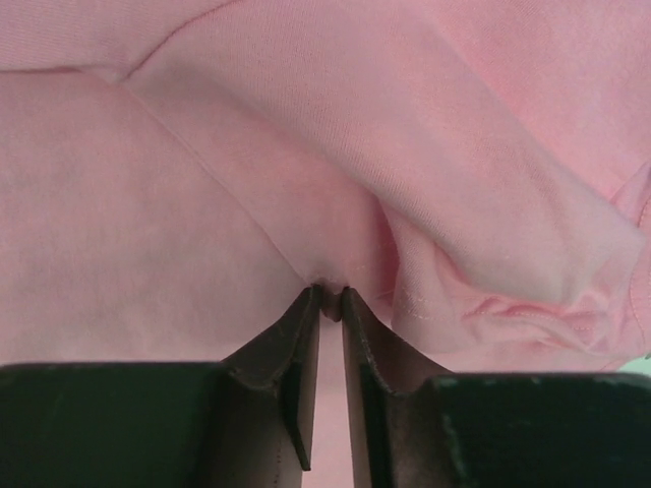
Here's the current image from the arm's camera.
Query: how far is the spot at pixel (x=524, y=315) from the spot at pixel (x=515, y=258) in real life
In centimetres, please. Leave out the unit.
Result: 4.0
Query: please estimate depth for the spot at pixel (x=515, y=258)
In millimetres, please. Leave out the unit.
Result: 133
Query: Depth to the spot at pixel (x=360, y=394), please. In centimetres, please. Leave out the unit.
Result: 7.1
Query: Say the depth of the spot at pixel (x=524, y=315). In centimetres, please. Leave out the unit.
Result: 16.0
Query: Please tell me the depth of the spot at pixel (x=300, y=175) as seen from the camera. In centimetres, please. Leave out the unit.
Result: 12.7
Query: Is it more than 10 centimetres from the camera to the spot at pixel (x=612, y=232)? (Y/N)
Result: Y
